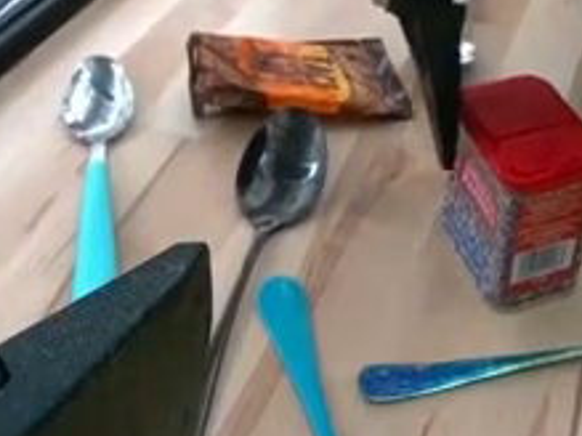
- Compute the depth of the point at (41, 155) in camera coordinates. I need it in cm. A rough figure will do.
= 47
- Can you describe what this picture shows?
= A gripper's dark fingers reach over a wooden surface holding spoons, other utensil handles, a packaged snack and a clear container with a red top.
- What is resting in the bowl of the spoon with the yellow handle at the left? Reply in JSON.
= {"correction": "The handle of the spoon at the left is turquoise, not yellow.", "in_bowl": "nothing that can be seen"}
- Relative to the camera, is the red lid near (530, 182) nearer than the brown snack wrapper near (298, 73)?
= yes
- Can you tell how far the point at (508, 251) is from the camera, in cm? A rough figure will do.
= 35
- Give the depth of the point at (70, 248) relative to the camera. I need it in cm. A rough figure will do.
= 42
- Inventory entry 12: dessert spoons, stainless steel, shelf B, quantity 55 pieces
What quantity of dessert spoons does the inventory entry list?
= 55 pieces
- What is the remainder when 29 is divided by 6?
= The remainder is 5.
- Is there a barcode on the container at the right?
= Yes, there is.
